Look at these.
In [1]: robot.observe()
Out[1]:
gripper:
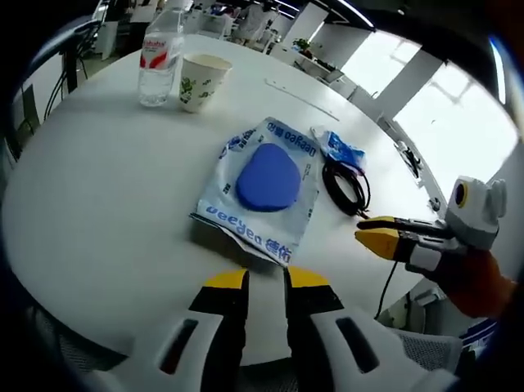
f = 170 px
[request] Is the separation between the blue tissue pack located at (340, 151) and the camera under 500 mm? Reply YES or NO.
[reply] YES
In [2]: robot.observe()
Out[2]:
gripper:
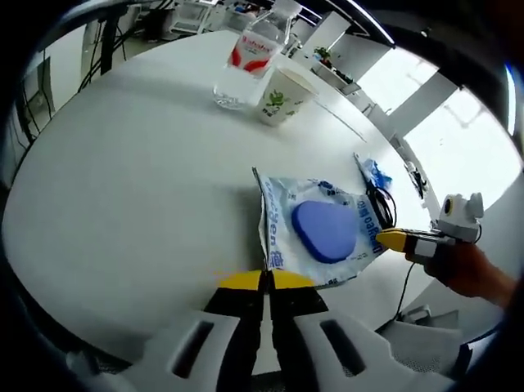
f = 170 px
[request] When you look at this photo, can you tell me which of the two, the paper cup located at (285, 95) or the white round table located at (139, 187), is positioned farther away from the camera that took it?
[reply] the paper cup
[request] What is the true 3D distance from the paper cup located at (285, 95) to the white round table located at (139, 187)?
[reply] approximately 198 mm
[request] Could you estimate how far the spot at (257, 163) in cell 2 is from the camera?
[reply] approximately 194 mm
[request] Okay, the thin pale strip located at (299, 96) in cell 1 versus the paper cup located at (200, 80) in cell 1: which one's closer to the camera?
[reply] the paper cup
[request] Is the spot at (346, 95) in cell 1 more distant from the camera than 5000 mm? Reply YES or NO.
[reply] NO
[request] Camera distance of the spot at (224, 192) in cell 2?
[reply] approximately 155 mm
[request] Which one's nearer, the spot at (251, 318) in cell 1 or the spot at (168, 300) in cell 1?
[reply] the spot at (168, 300) in cell 1
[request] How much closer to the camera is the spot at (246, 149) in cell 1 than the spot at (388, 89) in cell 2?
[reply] 2321 mm
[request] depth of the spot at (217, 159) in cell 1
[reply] approximately 197 mm
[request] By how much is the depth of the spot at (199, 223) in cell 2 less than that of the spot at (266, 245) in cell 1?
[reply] 21 mm
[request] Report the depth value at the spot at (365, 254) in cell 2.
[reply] approximately 196 mm
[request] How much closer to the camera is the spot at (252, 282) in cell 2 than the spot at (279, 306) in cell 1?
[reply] 49 mm
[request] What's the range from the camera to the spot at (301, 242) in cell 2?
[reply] approximately 165 mm
